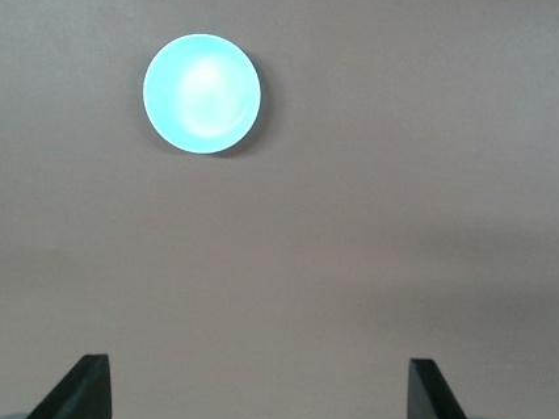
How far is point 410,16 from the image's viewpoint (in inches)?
20.96

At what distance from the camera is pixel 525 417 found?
23.90 inches

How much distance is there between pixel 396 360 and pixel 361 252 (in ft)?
0.451

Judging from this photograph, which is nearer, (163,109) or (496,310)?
(163,109)

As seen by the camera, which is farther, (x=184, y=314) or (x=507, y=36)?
(x=184, y=314)

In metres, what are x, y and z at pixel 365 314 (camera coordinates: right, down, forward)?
(0.100, 0.122, 0.593)

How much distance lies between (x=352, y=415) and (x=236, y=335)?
170mm

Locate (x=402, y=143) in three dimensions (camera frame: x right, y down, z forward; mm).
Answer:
(137, -73, 557)

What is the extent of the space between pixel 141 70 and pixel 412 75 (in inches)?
11.72

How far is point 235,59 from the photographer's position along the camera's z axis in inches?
20.80

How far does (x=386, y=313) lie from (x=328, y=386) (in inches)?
4.45

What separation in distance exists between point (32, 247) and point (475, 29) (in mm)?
555

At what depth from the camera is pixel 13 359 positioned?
0.622m

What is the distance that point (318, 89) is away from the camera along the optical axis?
21.69 inches

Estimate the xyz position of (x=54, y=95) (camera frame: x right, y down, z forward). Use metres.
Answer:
(-0.249, -0.127, 0.564)

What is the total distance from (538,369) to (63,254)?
573 millimetres

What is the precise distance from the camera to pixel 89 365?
143 millimetres

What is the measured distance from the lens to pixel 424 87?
1.789ft

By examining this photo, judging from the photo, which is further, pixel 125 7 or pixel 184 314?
pixel 184 314

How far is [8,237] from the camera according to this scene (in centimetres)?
59.5

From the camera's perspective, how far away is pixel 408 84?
0.545m
